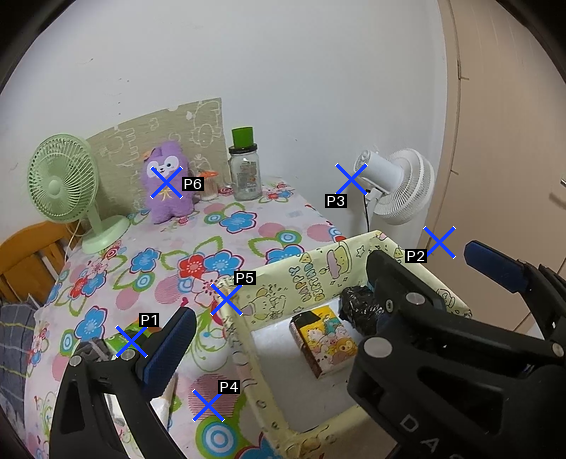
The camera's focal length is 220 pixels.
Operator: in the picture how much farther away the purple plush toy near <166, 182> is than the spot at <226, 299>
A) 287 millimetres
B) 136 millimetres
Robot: A
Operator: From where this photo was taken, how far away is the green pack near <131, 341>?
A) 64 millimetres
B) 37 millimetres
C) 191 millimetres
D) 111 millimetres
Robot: C
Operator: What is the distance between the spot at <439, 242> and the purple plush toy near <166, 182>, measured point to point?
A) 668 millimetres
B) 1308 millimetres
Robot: B
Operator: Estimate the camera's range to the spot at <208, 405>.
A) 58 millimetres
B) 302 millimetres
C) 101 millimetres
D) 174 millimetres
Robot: D
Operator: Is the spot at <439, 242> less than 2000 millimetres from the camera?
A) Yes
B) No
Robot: A
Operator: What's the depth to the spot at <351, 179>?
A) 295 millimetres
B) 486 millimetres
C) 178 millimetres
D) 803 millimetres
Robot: D
